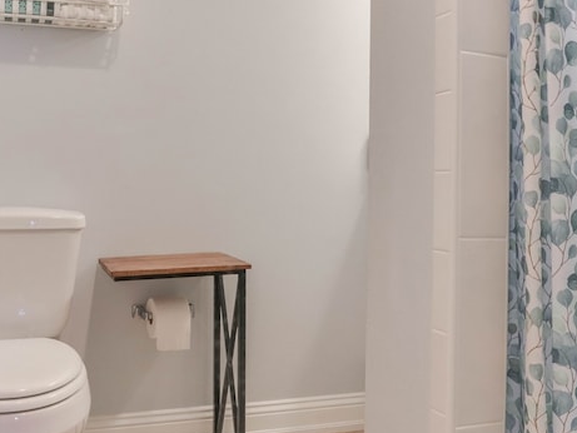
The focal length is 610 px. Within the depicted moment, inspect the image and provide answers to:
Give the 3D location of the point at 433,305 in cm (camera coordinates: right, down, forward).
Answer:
(23, 14, 97)

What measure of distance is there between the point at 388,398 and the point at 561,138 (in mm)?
504

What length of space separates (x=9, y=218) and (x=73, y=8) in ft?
2.55

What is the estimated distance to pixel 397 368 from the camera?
3.41 feet

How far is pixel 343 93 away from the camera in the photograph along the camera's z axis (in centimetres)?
269

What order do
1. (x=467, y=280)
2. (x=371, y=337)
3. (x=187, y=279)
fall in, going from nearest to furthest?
(x=467, y=280) < (x=371, y=337) < (x=187, y=279)

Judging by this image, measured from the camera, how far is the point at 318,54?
8.68 feet

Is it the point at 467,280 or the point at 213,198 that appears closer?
the point at 467,280

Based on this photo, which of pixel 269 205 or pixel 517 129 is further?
pixel 269 205

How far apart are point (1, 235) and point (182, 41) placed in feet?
3.35

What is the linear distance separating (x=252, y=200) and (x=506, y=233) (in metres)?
1.65

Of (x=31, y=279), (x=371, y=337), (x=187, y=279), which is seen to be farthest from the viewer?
(x=187, y=279)

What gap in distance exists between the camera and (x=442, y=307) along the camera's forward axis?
0.95m

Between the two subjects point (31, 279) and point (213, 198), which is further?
point (213, 198)

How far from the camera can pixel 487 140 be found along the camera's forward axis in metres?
0.95

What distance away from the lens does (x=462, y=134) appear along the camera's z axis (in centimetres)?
94

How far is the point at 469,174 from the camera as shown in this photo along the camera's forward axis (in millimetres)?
944

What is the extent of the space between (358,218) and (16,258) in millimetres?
1420

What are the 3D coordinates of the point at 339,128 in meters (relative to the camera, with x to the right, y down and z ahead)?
(0.22, -0.38, 2.69)

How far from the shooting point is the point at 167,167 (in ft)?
7.94

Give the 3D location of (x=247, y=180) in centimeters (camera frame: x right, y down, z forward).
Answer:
(-17, -15, 254)

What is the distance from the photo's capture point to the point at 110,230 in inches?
92.1

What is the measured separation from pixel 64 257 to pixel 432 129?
1525mm
